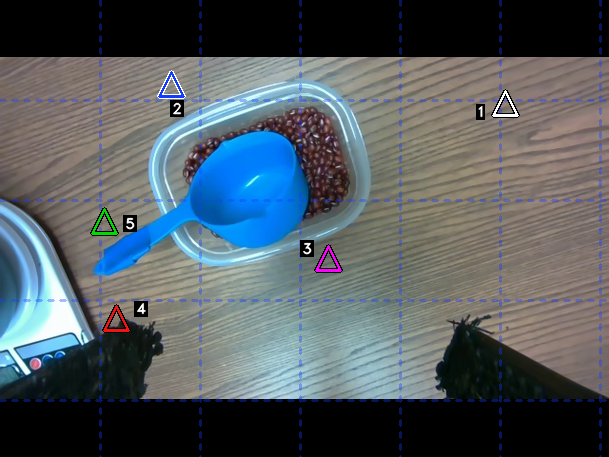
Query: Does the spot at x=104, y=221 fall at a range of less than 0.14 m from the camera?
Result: Nope.
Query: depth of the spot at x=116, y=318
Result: ~0.331 m.
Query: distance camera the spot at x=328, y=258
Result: ~0.315 m.
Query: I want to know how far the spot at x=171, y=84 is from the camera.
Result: ~0.287 m.
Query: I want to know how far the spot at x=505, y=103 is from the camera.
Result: ~0.284 m.
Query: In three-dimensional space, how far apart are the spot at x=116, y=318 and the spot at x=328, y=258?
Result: ~0.238 m.
